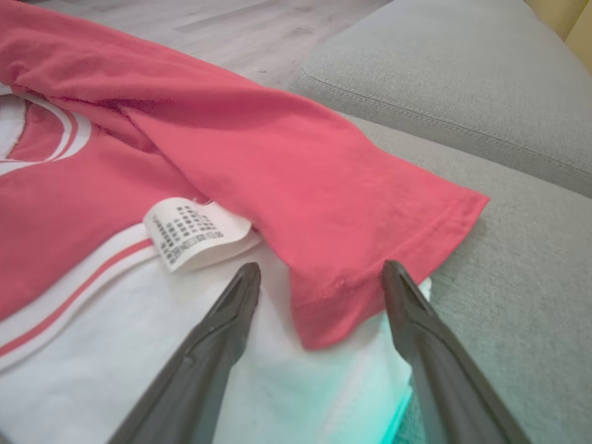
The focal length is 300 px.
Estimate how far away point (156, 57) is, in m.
0.190
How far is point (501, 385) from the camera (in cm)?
11.3
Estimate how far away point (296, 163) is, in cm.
13.7
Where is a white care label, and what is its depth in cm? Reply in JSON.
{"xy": [192, 237], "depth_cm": 9.9}
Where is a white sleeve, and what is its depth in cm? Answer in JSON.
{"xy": [106, 370], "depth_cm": 9.2}
